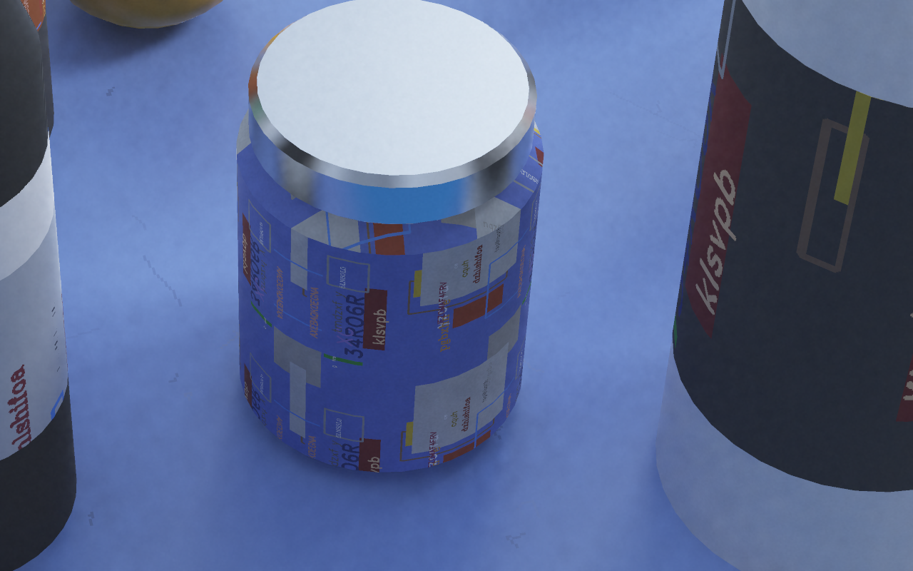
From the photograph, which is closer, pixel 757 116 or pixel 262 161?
pixel 757 116

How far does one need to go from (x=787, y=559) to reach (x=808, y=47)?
5.92 inches

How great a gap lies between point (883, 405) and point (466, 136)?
111mm

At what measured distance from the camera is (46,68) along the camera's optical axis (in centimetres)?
71.2

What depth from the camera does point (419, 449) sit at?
0.63m

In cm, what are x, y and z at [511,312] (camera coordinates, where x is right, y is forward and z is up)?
(1.3, 62.2, -0.6)

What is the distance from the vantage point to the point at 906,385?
0.57 meters

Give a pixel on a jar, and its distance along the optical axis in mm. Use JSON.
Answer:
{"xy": [386, 233], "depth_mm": 585}

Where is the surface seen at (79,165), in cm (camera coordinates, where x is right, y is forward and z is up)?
(-10.5, 72.0, 3.3)

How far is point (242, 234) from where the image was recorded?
61.6 cm

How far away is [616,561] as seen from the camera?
63.0 cm

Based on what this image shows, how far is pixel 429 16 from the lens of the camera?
61.5 cm

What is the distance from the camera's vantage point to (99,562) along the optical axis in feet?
2.04

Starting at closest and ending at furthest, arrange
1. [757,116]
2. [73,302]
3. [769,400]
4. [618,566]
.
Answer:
[757,116]
[769,400]
[618,566]
[73,302]

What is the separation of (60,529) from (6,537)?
2.0cm

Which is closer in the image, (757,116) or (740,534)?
(757,116)

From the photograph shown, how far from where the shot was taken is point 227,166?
2.371ft

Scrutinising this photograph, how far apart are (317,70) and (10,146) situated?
91mm
